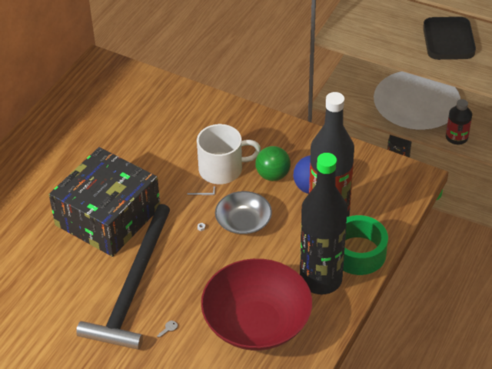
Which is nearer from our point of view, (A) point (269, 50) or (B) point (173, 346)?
(B) point (173, 346)

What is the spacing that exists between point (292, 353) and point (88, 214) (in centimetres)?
43.8

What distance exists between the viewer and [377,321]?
316.1 cm

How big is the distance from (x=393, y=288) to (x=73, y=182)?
1.34 metres

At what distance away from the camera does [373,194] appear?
7.320 feet

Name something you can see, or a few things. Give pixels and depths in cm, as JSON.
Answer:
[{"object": "bowl", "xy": [243, 212], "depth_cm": 219.9}]

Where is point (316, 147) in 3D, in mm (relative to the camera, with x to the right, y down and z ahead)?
(121, -63, 2038)

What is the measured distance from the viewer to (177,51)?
12.863 feet

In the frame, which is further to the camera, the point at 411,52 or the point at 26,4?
the point at 411,52

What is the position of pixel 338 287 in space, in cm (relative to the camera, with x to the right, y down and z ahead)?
(16.3, 18.2, 208.1)

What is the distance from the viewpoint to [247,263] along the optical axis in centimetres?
206.0

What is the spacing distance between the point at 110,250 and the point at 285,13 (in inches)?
81.83

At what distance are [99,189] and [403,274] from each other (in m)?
1.35

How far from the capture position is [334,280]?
2051mm

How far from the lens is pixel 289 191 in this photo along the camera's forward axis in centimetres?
224.0

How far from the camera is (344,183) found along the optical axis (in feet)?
6.82

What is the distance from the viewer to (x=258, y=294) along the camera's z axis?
2.07 metres
